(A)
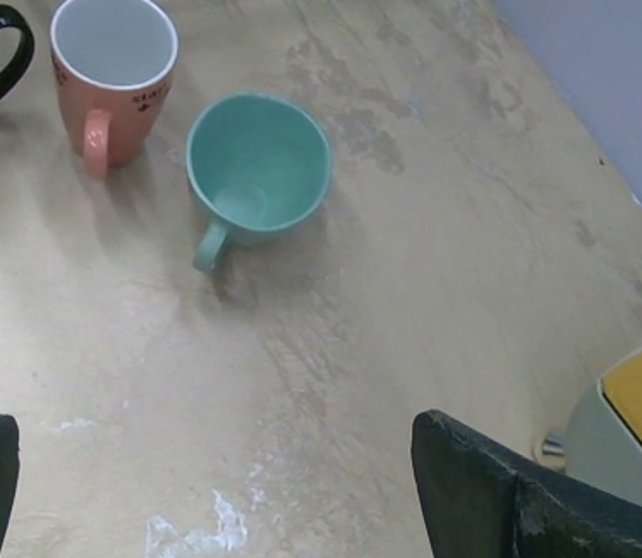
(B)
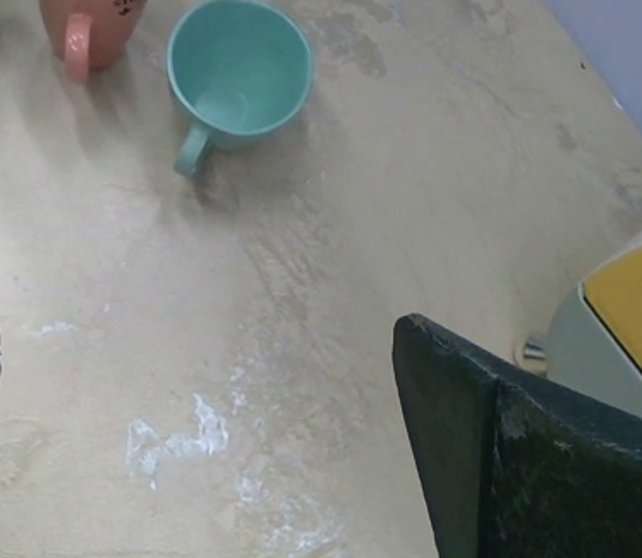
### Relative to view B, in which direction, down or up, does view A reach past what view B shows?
up

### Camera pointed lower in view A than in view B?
no

